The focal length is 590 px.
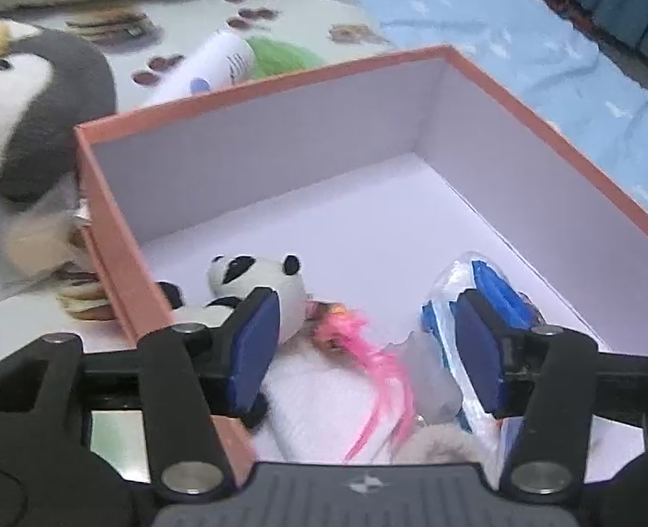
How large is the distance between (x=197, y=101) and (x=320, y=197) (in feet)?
0.508

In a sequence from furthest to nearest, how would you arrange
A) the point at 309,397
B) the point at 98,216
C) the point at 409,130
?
1. the point at 409,130
2. the point at 309,397
3. the point at 98,216

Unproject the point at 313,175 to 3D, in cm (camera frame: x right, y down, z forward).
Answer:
(-0.9, -7.1, 47.7)

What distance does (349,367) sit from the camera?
1.245 feet

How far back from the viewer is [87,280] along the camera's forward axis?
1.275ft

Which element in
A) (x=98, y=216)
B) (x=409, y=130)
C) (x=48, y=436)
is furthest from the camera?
(x=409, y=130)

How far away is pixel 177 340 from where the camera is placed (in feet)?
0.337

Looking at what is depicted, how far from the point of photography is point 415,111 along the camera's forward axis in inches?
19.30

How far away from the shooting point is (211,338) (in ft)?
0.359

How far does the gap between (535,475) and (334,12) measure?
0.678 metres

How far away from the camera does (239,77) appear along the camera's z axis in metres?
0.491

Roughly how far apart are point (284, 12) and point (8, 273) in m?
0.438

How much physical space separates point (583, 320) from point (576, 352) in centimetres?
38.0

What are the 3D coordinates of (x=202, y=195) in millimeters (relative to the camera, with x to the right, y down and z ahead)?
(-87, -47, 415)

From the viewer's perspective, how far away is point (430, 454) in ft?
1.077

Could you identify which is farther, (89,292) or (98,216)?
(89,292)

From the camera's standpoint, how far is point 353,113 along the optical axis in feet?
1.466

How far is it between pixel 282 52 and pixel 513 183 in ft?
0.938

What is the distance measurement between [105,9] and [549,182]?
0.485 meters

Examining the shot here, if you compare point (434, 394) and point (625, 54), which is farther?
point (625, 54)

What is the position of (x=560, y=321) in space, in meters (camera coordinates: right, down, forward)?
(0.183, 0.050, 0.438)

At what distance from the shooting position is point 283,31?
611 mm

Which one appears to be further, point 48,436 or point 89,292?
point 89,292
